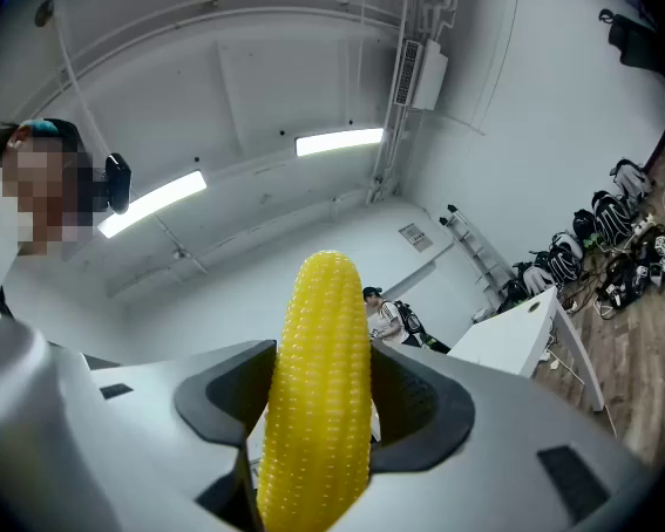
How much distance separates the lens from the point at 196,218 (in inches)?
81.90

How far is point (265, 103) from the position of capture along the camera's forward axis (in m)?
1.557

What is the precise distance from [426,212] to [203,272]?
14.850ft

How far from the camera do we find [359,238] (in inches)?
122.35

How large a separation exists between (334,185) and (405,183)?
1.791 meters

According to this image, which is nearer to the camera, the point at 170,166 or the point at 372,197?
the point at 170,166

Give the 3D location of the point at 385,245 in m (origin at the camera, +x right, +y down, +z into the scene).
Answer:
(0.937, -0.357, 3.079)

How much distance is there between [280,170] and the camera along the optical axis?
7.598 ft

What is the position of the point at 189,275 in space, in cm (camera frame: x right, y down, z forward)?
(-237.4, 19.6, 245.5)

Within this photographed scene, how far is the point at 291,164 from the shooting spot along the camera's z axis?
2332mm

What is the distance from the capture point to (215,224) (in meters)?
2.329

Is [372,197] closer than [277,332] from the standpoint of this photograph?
No

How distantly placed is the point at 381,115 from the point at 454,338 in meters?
3.877

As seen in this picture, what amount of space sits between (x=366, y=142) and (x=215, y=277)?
9.932 ft

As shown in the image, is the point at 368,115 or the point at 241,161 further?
the point at 368,115

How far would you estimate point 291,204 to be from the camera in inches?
108.35

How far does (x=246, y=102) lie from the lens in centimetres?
143.3
